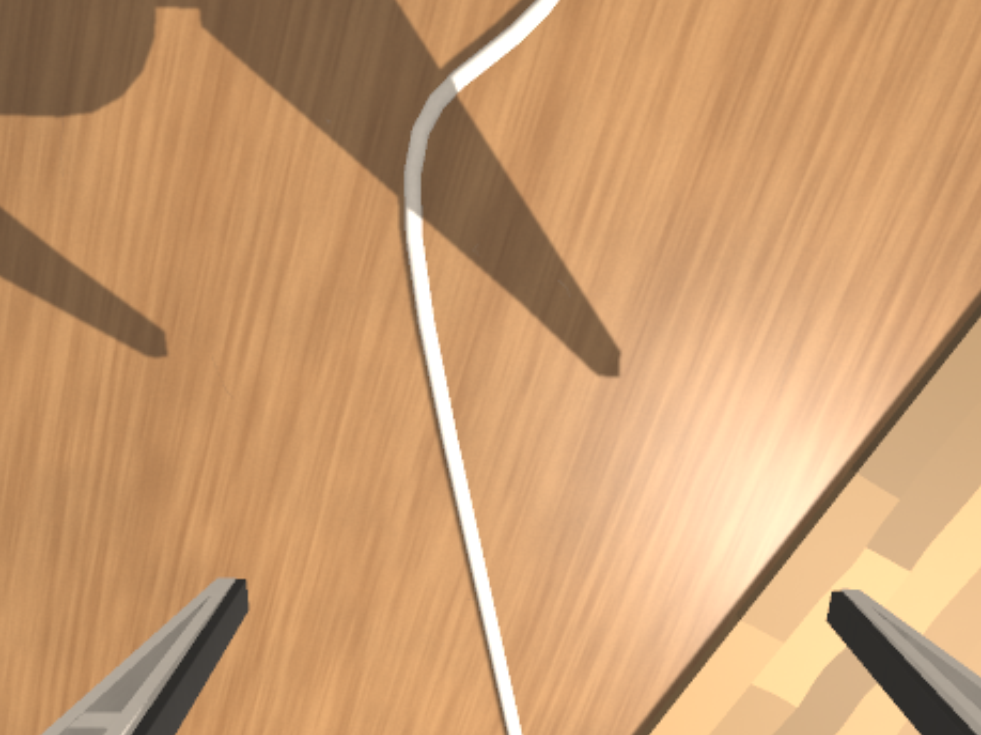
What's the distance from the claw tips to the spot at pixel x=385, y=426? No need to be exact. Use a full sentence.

The straight-line distance between the gripper tips and the spot at pixel x=385, y=426 is 0.06 metres.

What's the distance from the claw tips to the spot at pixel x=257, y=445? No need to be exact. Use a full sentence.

The straight-line distance between the gripper tips and the spot at pixel x=257, y=445 is 0.08 metres.

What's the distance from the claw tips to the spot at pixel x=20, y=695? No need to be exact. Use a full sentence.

The straight-line distance between the gripper tips and the spot at pixel x=20, y=695 is 0.16 metres.

